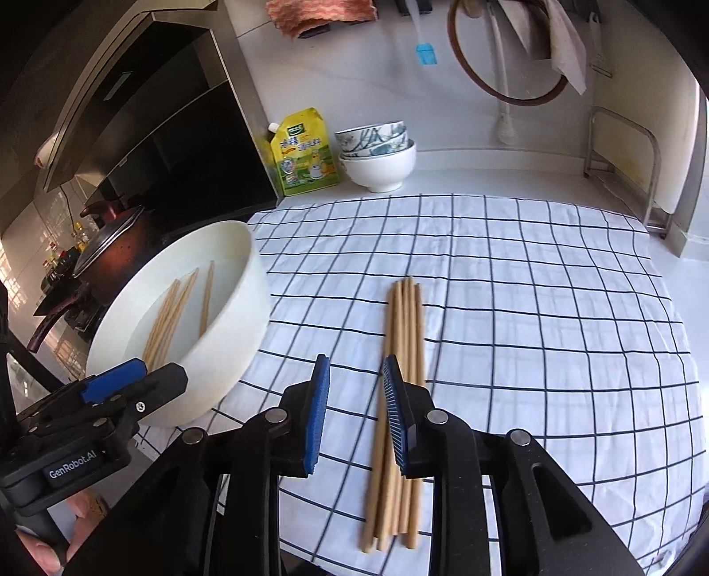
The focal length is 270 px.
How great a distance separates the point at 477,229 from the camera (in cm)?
31.8

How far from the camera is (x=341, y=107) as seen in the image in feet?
1.412

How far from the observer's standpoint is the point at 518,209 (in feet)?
1.004

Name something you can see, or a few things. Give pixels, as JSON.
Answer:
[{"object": "wire rack", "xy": [621, 164]}]

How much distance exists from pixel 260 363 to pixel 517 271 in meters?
0.288

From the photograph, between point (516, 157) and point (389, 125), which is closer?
point (389, 125)

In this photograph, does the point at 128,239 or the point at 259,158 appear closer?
the point at 128,239

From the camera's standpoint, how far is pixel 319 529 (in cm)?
14.0

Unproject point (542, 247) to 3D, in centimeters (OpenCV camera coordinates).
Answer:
(22.8, -6.8, 27.2)

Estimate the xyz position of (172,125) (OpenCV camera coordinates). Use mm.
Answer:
(-404, -391, 401)

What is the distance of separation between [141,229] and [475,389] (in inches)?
20.56

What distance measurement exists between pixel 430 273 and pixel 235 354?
0.694ft

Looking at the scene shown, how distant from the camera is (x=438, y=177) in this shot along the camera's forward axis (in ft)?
1.490

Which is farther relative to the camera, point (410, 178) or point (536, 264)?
point (410, 178)

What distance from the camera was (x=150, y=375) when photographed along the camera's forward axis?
110 mm

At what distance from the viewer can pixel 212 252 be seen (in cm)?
37.0

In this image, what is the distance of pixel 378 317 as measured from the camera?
10.38 inches

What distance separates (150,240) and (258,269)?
301mm
